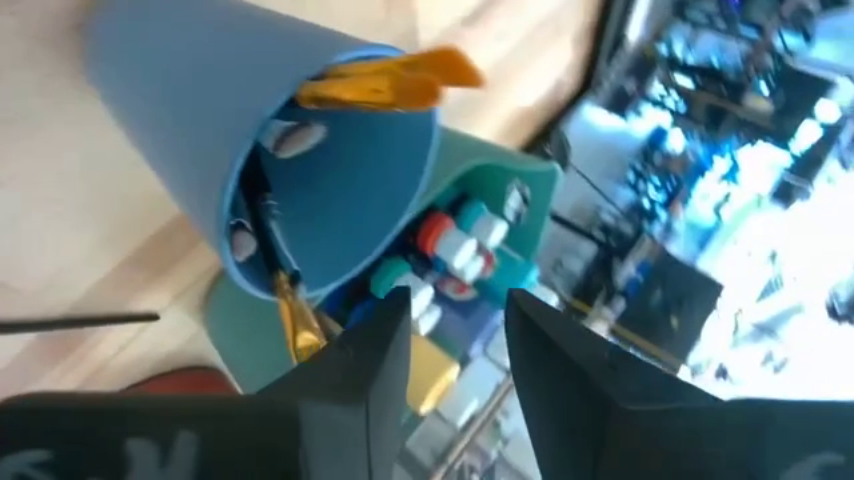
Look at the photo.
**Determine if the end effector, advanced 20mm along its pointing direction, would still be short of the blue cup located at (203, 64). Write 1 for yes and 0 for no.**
1

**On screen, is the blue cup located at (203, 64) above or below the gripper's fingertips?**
above

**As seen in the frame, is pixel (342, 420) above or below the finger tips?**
below

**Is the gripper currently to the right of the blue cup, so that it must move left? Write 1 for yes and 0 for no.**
1

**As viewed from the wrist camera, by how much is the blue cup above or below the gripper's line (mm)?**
60mm up

